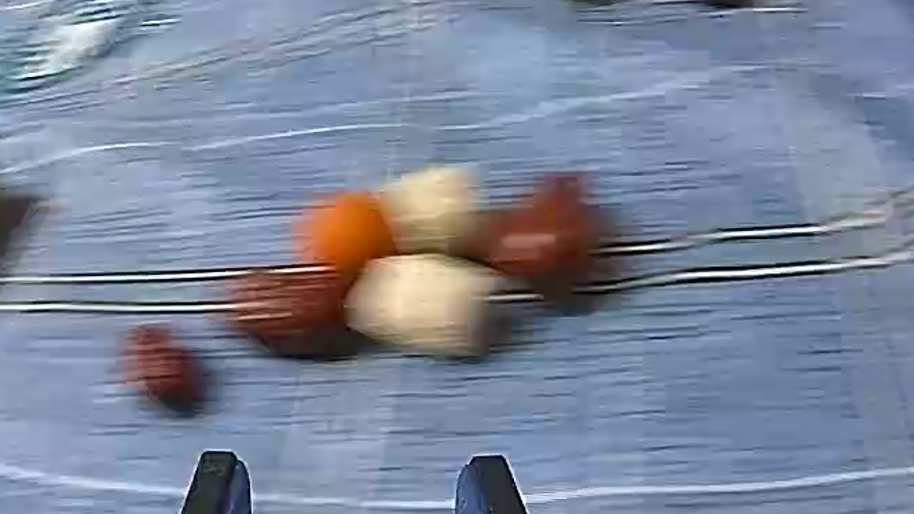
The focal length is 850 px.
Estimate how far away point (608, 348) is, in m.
0.221
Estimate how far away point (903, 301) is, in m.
0.198
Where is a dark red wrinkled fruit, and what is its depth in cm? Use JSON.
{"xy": [162, 367], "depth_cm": 24.7}
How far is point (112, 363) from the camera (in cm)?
27.4
